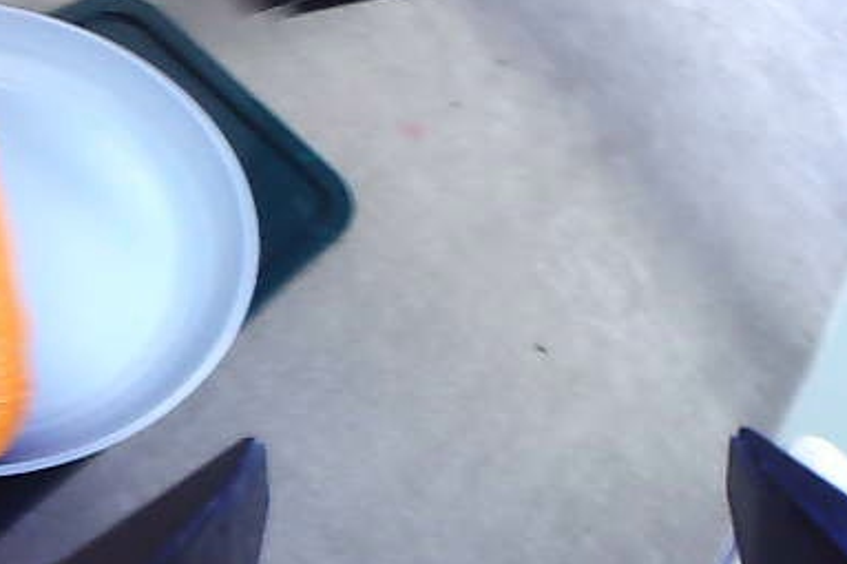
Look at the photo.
The Euclidean distance from the gripper fingertips to the plate seen at (x=127, y=202) is 358 millimetres.
